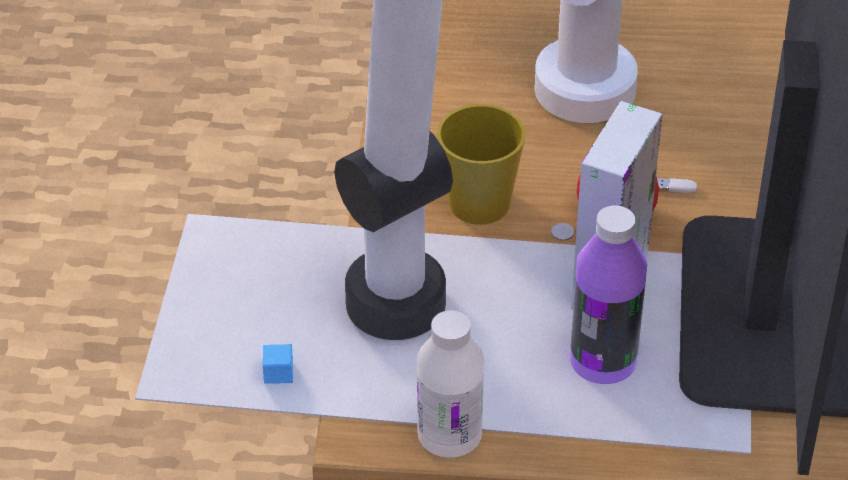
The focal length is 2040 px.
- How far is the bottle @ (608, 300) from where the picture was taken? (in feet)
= 5.3
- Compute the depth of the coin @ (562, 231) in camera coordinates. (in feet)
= 6.0
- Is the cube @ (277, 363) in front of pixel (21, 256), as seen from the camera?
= Yes
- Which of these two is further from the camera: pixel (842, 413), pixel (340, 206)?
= pixel (340, 206)
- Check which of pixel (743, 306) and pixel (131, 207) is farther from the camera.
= pixel (131, 207)
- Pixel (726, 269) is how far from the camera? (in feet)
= 5.8
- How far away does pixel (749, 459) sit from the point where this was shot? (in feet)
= 5.4
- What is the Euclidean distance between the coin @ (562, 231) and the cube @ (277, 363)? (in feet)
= 1.0
